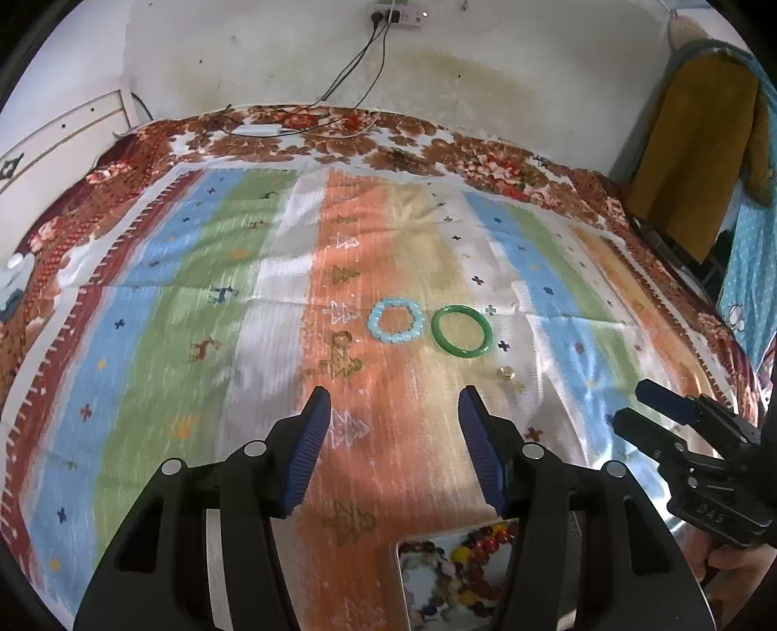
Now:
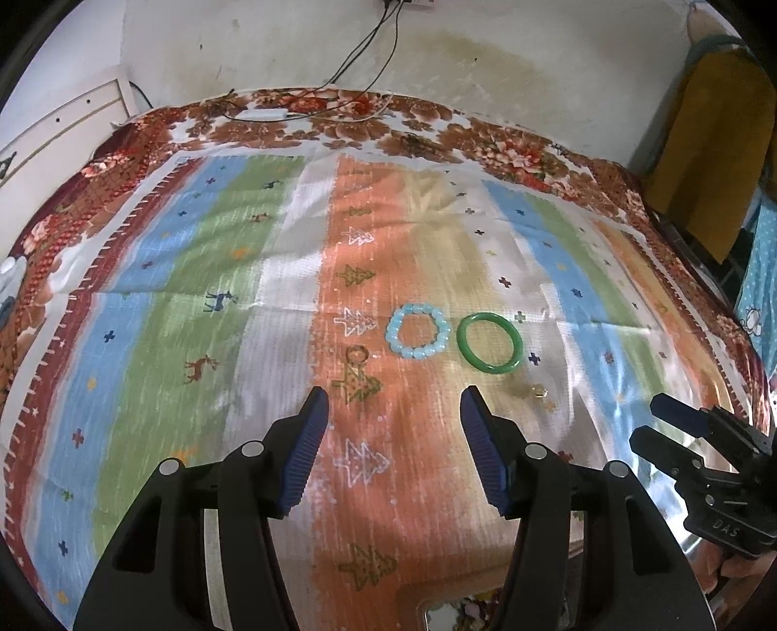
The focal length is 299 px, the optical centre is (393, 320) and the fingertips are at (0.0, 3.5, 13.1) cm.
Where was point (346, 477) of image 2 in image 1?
[330, 440]
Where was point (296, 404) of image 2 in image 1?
[288, 378]
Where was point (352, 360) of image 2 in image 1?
[337, 343]
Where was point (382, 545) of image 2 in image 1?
[362, 502]
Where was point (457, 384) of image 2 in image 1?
[431, 365]
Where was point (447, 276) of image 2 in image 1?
[423, 275]
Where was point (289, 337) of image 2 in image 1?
[283, 324]
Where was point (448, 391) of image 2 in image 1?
[422, 370]
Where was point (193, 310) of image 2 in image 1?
[198, 302]
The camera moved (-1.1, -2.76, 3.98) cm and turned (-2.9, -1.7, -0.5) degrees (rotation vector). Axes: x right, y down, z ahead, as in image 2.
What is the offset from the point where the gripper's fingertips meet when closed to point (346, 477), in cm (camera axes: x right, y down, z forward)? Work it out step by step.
In image 1: (330, 440)
Lens distortion: too large to triangulate
Estimated depth ≈ 19.3 cm
Right of the camera ≈ -3.5 cm
Down from the camera ≈ 11.3 cm
Offset = (right, down, depth) − fingertips = (-3.5, 11.3, 19.3) − (0.0, 3.5, 13.1) = (-3.5, 7.8, 6.2) cm
If I closed now, would that point be between the fingertips? no
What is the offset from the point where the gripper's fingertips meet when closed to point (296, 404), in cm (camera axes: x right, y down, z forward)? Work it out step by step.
In image 1: (288, 378)
Lens distortion: small
Without the rotation = (288, 378) rotated by (2.9, 1.7, 0.5) degrees = (298, 361)
Parallax in y = 361 − 404 = -43 px
Pixels from centre = 361 − 320 = 41 px
Depth = (focal length × move down − pixels from centre × move ahead) ÷ parallax = (299 × (-2.76) − 41 × 3.98) ÷ (-43) = (-825.24 − 163.18) ÷ (-43) = -988.42 ÷ (-43) = 23.0 cm
Right of the camera ≈ -8.0 cm
Down from the camera ≈ 6.9 cm
Offset = (right, down, depth) − fingertips = (-8.0, 6.9, 23.0) − (0.0, 3.5, 13.1) = (-8.0, 3.4, 9.9) cm
If I closed now, would that point be between the fingertips? no
